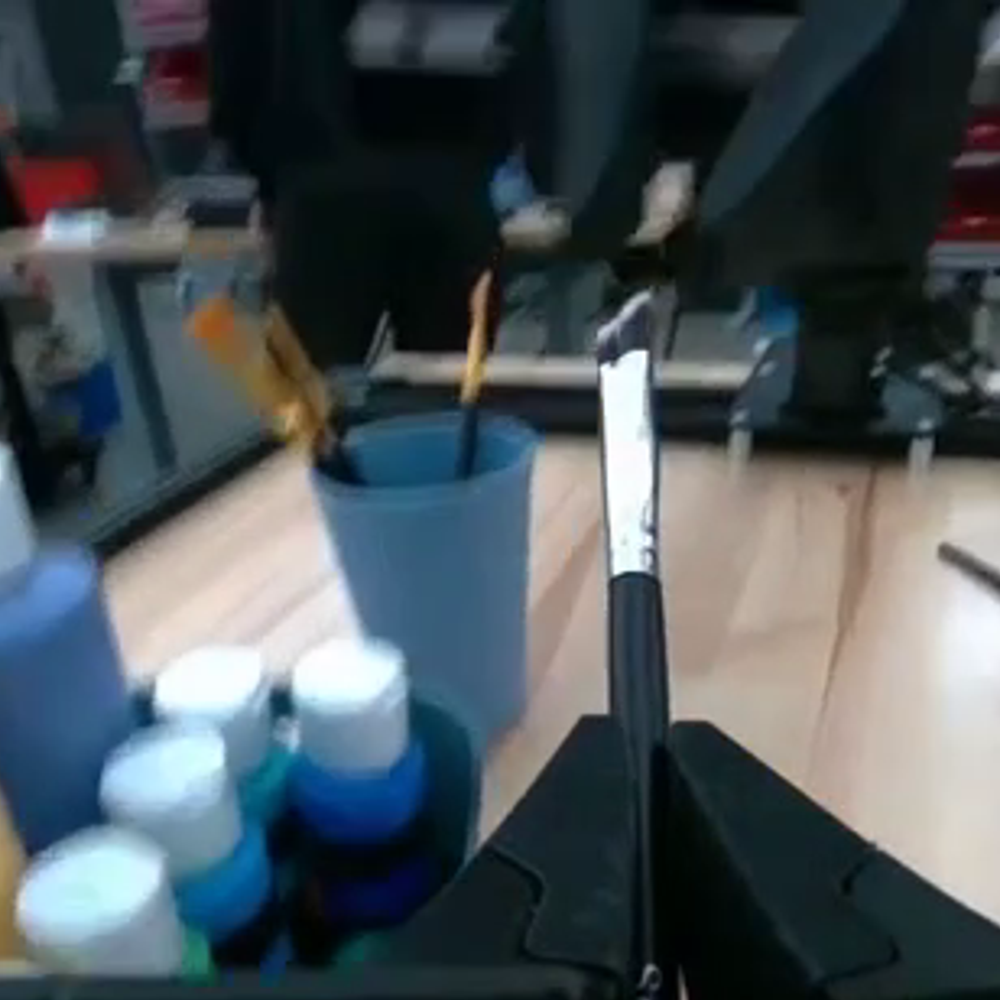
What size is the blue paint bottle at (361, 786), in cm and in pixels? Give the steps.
True size ≈ 7.4 cm
Opposite edges: (350, 640), (372, 931)
Size in pixels = sqrt((372 - 350)^2 + (931 - 640)^2) = 292 px
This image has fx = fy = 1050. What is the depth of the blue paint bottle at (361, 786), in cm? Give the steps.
Depth = focal length * true size / size in pixels = 1050 * 7.4 / 292 = 26.6 cm
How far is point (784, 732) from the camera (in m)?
0.395
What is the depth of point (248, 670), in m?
0.262
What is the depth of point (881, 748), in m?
0.381
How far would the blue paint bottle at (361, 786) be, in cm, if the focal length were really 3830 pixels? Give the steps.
Depth = focal length * true size / size in pixels = 3830 * 7.4 / 292 = 97.1 cm
